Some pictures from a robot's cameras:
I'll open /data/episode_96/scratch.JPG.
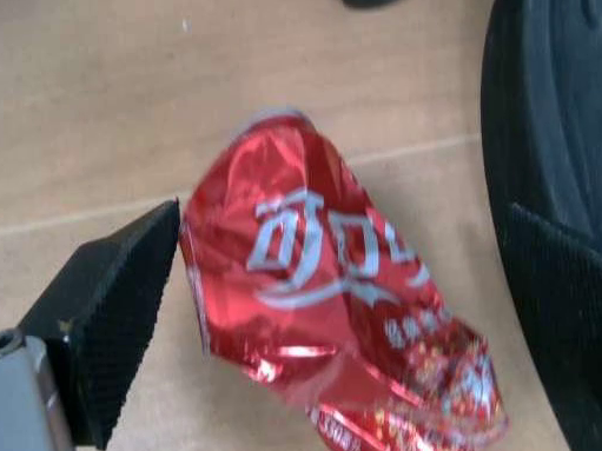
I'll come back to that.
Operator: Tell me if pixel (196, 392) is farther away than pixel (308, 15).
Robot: Nope.
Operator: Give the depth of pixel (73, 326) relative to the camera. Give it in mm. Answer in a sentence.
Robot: The distance between the lens and pixel (73, 326) is 72 mm.
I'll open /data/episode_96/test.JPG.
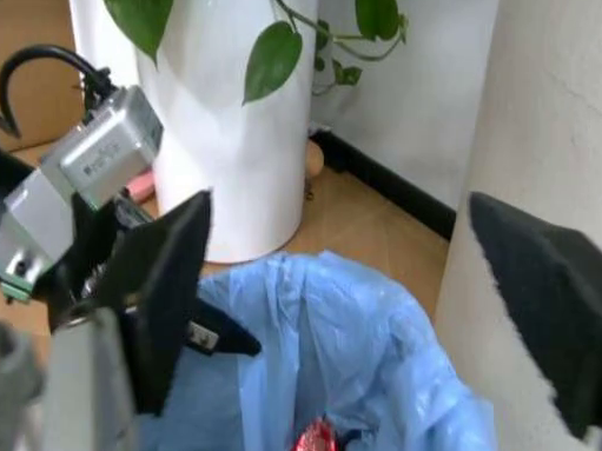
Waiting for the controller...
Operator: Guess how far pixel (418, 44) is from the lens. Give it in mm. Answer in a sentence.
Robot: Measured from the camera, pixel (418, 44) is 827 mm away.
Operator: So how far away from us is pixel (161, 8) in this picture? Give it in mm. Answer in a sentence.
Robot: The distance between the lens and pixel (161, 8) is 493 mm.
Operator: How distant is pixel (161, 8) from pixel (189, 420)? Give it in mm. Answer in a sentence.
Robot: Measured in 3D, the distance from pixel (189, 420) to pixel (161, 8) is 405 mm.
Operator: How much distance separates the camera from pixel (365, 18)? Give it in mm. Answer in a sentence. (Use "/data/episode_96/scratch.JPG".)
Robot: The depth at pixel (365, 18) is 193 mm.
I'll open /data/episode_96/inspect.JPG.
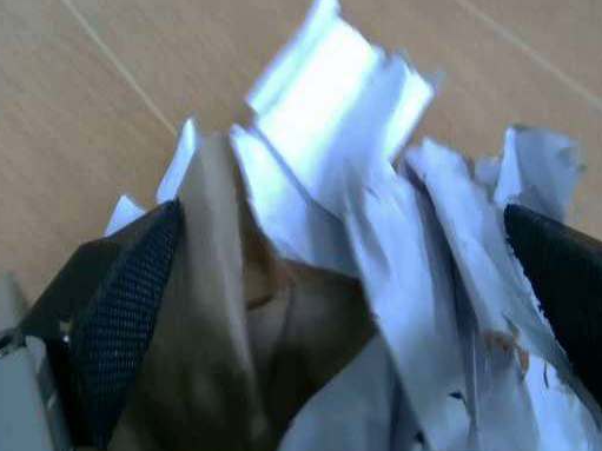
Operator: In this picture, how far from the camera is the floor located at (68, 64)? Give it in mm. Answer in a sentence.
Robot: The floor located at (68, 64) lies at roughly 197 mm from the camera.
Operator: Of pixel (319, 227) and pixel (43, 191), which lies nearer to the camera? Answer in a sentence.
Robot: In the depth comparison of pixel (319, 227) and pixel (43, 191), the closer one is pixel (319, 227).
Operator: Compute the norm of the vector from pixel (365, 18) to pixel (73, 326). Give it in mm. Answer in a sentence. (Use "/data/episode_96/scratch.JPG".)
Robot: A straight line from pixel (365, 18) to pixel (73, 326) would be 172 mm long.
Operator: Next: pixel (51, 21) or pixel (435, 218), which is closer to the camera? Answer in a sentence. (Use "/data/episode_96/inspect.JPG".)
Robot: Looking at pixel (51, 21) and pixel (435, 218), the camera sits closer to pixel (435, 218).
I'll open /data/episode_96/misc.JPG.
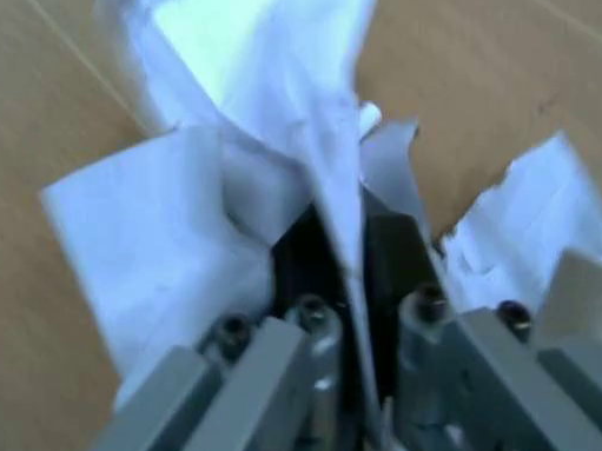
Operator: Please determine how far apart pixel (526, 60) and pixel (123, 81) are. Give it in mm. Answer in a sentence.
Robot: The distance from pixel (526, 60) to pixel (123, 81) is 165 mm.
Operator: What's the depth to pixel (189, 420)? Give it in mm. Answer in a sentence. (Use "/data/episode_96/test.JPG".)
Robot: The distance between the lens and pixel (189, 420) is 256 mm.
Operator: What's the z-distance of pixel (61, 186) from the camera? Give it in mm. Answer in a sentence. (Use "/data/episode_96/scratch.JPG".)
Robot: In camera coordinates, pixel (61, 186) has a depth of 162 mm.
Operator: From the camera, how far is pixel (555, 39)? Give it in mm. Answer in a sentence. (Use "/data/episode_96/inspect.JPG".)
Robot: The depth at pixel (555, 39) is 184 mm.
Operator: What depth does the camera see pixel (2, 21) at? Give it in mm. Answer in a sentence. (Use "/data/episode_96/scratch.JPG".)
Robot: Pixel (2, 21) has a depth from the camera of 184 mm.
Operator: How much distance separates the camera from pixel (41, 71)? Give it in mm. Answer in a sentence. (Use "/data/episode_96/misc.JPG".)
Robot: Relative to the camera, pixel (41, 71) sits at a depth of 165 mm.
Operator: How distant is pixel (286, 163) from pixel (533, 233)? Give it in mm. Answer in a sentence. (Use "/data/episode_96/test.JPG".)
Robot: Between pixel (533, 233) and pixel (286, 163), the distance is 670 mm.
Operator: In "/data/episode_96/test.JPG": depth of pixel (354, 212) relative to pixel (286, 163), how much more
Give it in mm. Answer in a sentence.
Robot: The range offset of pixel (354, 212) beyond pixel (286, 163) is 197 mm.
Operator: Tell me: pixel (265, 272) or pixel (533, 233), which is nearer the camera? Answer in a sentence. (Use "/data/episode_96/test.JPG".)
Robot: Depth-wise, of pixel (265, 272) and pixel (533, 233), the nearer is pixel (533, 233).
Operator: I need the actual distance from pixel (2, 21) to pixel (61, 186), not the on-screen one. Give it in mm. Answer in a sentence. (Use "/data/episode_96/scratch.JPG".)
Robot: The distance separating pixel (2, 21) and pixel (61, 186) is roughly 80 mm.
